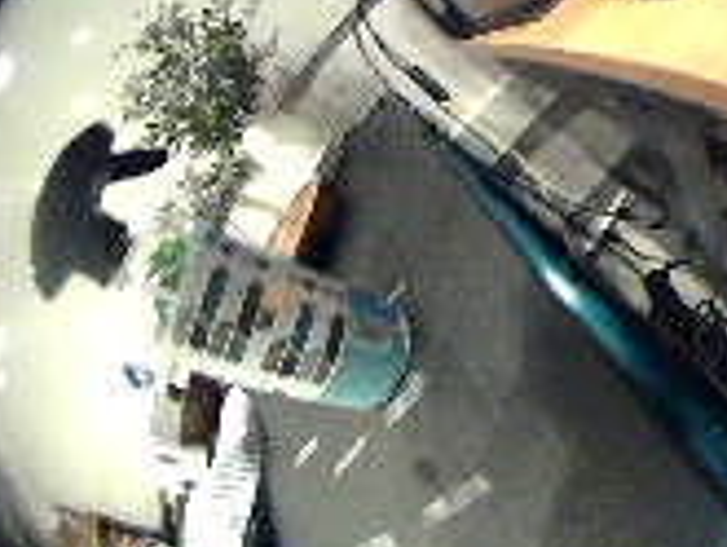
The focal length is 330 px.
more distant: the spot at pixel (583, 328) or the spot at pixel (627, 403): The spot at pixel (583, 328)
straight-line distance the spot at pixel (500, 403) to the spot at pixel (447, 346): 4.9 centimetres
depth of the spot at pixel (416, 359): 19.1 centimetres
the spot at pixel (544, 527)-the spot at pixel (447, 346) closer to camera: The spot at pixel (544, 527)
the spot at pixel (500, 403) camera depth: 12.7 centimetres
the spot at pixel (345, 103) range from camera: 70.4 centimetres
